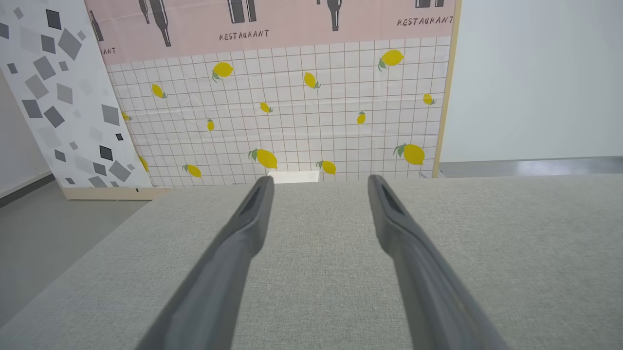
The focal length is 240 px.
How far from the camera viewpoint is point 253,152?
1.005m

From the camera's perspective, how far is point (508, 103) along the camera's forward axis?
38.36 inches

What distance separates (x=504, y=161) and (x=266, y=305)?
4.249ft

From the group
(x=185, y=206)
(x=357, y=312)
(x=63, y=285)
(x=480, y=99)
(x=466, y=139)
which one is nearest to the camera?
(x=357, y=312)

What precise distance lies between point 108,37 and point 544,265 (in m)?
1.304

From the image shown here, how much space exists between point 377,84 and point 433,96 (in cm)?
20.6

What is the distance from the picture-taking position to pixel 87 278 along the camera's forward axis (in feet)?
0.988

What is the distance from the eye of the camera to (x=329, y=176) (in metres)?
1.014

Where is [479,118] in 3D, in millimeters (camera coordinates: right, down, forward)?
(746, -208, 1014)

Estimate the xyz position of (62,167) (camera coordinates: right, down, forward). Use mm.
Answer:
(-1225, 5, 1146)

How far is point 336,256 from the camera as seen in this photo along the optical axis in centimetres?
28.6

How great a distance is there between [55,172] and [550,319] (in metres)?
1.794

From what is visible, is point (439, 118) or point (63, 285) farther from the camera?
point (439, 118)

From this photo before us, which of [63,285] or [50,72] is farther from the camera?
[50,72]

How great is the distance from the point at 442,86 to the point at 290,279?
0.844 metres

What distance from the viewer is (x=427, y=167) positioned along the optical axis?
3.130 feet

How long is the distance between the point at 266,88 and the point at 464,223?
0.768m

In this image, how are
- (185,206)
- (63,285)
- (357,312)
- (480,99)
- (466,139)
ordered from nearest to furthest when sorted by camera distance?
1. (357,312)
2. (63,285)
3. (185,206)
4. (480,99)
5. (466,139)

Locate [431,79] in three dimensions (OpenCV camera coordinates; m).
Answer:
(0.427, -0.300, 0.814)

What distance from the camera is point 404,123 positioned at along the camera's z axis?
88.8 cm

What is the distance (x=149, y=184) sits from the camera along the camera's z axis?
1133 mm

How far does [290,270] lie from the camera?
0.274m
